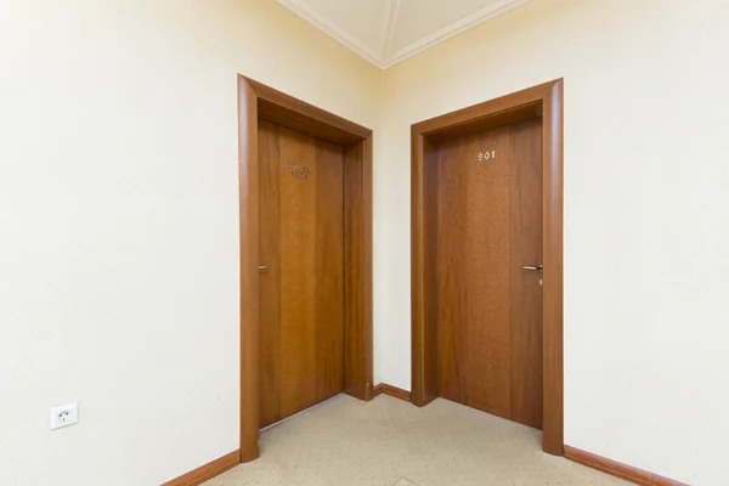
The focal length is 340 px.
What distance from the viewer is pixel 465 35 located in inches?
91.3

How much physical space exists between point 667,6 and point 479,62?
939 mm

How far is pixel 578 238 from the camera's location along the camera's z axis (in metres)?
1.86

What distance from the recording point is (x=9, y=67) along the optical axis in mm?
1232

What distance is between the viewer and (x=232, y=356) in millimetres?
1843

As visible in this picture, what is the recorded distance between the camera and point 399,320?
270cm

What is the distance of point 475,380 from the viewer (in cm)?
250

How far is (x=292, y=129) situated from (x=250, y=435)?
1977 mm

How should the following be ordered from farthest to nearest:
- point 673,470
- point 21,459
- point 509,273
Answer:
point 509,273 → point 673,470 → point 21,459

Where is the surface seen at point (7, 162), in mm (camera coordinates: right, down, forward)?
(-1300, -295, 1230)

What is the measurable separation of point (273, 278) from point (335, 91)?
141 cm

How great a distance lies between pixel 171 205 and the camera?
5.36ft

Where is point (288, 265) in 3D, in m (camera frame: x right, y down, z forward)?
(-0.54, 0.16, 2.41)

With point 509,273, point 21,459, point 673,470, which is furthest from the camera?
point 509,273

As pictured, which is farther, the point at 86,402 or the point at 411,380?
the point at 411,380

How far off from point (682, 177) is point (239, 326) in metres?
2.33

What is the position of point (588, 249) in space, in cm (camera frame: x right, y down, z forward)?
(122, 4, 183)

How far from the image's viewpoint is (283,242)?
238 cm

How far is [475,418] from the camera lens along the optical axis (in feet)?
7.72

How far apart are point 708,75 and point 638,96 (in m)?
0.25

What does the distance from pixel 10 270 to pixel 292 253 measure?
1.43 meters

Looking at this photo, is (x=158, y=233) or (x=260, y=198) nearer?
(x=158, y=233)

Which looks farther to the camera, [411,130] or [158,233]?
[411,130]
